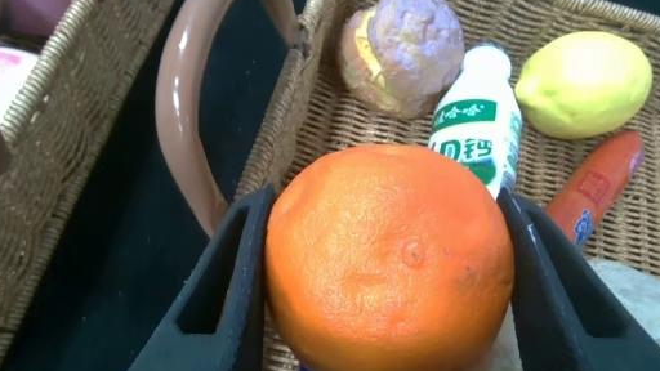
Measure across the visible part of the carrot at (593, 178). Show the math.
Real size ≈ 2.8 cm
Endpoints: (579, 167), (617, 196)
Size in the image = √((617 - 579)² + (196 - 167)²) = 48 px
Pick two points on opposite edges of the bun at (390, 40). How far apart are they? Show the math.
Real size ≈ 7.1 cm
Endpoints: (356, 13), (448, 85)
Size in the image = √((448 - 356)² + (85 - 13)²) = 117 px
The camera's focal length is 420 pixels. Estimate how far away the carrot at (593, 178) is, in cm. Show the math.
Distance = focal length × real size / size in the image = 420 × 2.8 / 48 = 24.5 cm
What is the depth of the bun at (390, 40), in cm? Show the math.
Distance = focal length × real size / size in the image = 420 × 7.1 / 117 = 25.5 cm
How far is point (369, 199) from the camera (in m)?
0.101
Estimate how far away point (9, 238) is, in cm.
18.7
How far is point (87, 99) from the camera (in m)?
0.220
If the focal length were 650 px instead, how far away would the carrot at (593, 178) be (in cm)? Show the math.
Distance = focal length × real size / size in the image = 650 × 2.8 / 48 = 37.9 cm
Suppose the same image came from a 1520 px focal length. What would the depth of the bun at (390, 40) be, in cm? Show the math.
Distance = focal length × real size / size in the image = 1520 × 7.1 / 117 = 92.2 cm
